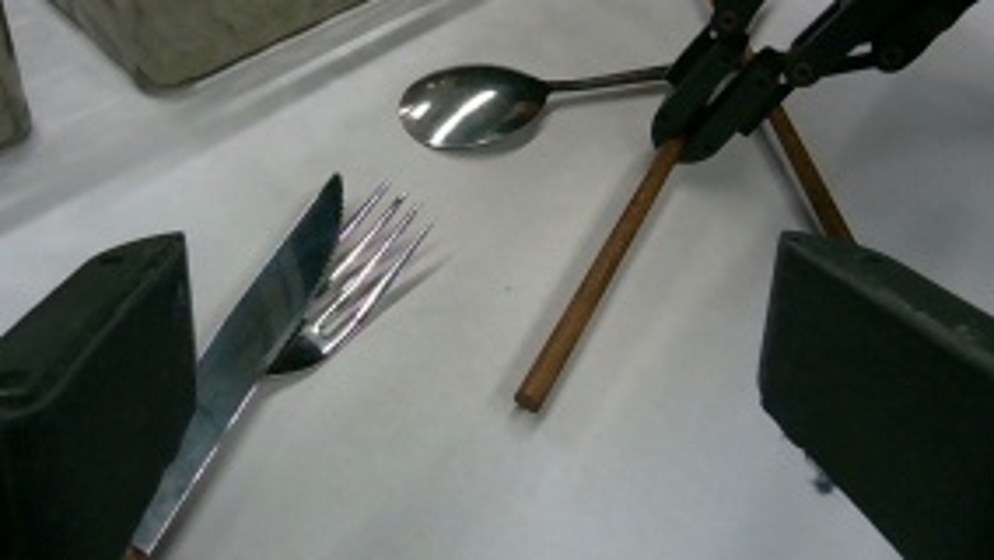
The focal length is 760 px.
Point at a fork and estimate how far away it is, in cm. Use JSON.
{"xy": [376, 250], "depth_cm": 21.4}
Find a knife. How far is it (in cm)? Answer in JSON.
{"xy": [264, 320], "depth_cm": 18.3}
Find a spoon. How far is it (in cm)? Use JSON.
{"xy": [467, 103], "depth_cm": 25.8}
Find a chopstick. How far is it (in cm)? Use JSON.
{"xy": [813, 187], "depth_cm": 25.8}
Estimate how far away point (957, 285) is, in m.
0.251
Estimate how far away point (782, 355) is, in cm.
9.2
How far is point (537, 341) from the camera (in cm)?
20.5
